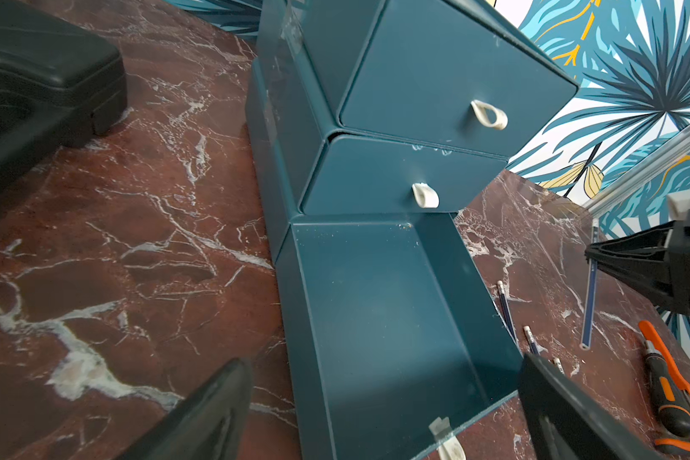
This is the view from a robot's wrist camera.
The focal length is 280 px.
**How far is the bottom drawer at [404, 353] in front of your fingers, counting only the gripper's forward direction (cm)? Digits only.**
11.5

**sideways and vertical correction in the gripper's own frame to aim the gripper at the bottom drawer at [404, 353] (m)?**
right: 0.017 / down: 0.143

